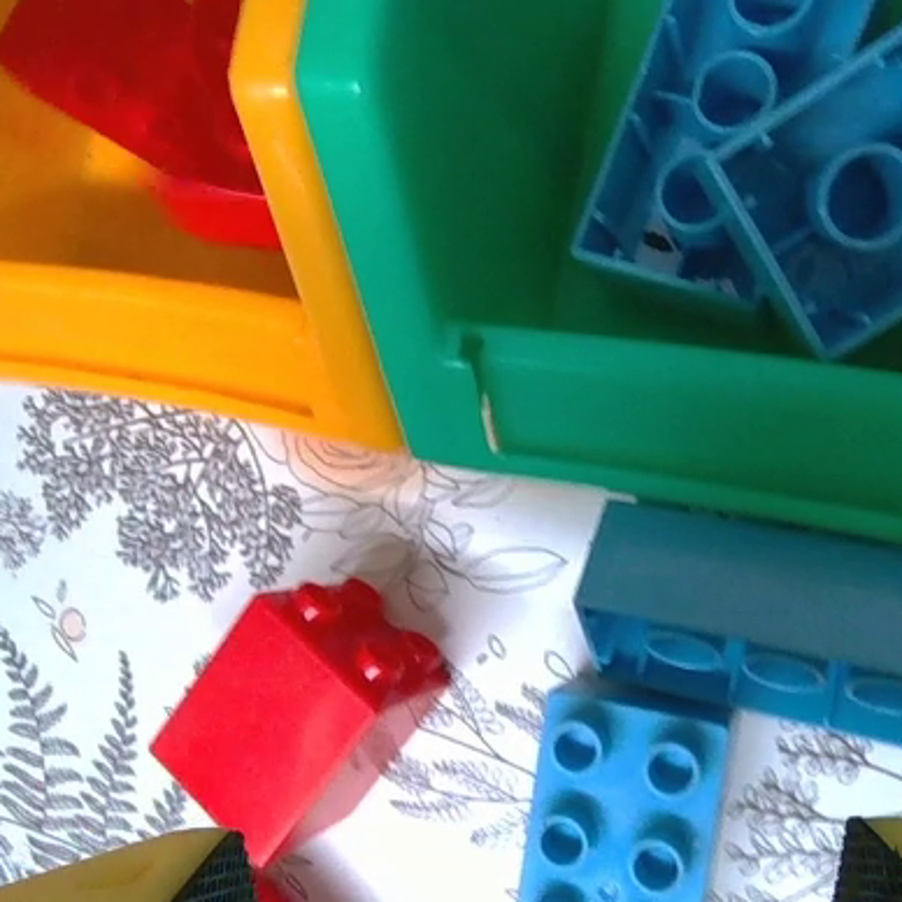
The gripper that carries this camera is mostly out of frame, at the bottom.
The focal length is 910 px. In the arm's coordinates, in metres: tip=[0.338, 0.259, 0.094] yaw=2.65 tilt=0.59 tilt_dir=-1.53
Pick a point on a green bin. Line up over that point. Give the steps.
Green bin: pixel (482, 219)
Going straight down, the gripper lands at: (655, 757)
Gap right in the image ≈ -0.017 m
Gap up in the image ≈ 0.081 m
Image right, in the arm's axes = (cos(yaw), sin(yaw)) = (cos(2.65), sin(2.65)) = (-0.882, 0.472)
Image up, in the arm's axes = (-sin(yaw), cos(yaw)) = (-0.472, -0.882)
Move = gap right * image right + gap up * image up = -0.017 * (-0.882, 0.472) + 0.081 * (-0.472, -0.882) = (-0.023, -0.079) m
New position = tip + move = (0.338, 0.259) + (-0.023, -0.079) = (0.315, 0.180) m
Length of the move = sqrt((-0.023)^2 + (-0.079)^2) = 0.082 m
Already lined up (within 0.02 m)? 0.082 >= 0.02, so no
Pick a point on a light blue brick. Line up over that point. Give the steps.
Light blue brick: pixel (617, 893)
Going straight down, the gripper lands at: (655, 757)
Gap right in the image ≈ -0.008 m
Gap up in the image ≈ -0.023 m
Image right, in the arm's axes = (cos(yaw), sin(yaw)) = (cos(2.65), sin(2.65)) = (-0.882, 0.472)
Image up, in the arm's axes = (-sin(yaw), cos(yaw)) = (-0.472, -0.882)
Move = gap right * image right + gap up * image up = -0.008 * (-0.882, 0.472) + (-0.023) * (-0.472, -0.882) = (0.018, 0.017) m
New position = tip + move = (0.338, 0.259) + (0.018, 0.017) = (0.356, 0.276) m
Length of the move = sqrt(0.018^2 + 0.017^2) = 0.025 m
Already lined up (within 0.02 m)? 0.025 >= 0.02, so no
